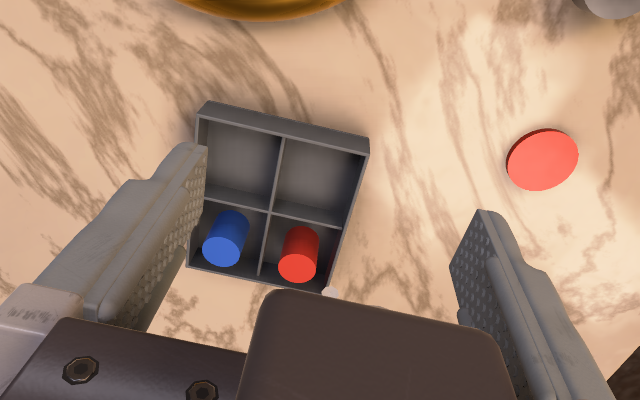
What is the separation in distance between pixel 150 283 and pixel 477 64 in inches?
10.96

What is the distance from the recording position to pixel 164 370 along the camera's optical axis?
0.217 ft

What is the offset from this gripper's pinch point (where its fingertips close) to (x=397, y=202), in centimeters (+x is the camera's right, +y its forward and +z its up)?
(6.1, 21.9, 0.1)

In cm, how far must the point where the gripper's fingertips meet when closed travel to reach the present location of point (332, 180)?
21.0

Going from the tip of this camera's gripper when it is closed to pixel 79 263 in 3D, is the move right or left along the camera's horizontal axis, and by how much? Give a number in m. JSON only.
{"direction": "left", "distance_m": 0.056}

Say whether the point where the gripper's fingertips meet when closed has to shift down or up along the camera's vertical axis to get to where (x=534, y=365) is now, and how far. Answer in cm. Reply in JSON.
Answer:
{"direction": "down", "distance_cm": 3.4}

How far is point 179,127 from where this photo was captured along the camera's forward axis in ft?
1.16

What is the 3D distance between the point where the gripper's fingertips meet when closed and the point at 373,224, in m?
0.24

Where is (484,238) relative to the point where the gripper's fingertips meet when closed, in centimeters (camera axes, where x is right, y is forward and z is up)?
(4.7, -1.8, -0.9)

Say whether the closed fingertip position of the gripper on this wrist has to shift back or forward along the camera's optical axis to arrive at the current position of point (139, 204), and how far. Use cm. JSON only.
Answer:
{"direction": "back", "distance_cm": 4.6}

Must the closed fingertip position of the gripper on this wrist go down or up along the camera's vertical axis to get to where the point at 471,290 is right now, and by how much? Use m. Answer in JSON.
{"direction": "down", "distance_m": 0.026}

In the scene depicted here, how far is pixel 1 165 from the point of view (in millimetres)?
387

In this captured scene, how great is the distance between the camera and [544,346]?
103mm

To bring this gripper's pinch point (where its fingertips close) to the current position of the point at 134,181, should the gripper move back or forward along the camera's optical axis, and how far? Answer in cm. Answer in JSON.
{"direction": "back", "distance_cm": 3.7}

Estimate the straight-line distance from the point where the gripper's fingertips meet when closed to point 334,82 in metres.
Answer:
0.19

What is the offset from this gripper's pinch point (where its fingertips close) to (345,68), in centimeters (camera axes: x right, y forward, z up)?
(1.3, 16.2, 10.0)

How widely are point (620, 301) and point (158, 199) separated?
17.93 inches

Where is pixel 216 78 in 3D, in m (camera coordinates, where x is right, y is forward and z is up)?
(-0.078, 0.331, 0.092)

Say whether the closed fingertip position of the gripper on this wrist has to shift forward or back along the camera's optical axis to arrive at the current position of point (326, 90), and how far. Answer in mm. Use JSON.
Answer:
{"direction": "forward", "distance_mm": 172}

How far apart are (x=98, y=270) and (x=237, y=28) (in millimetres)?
259
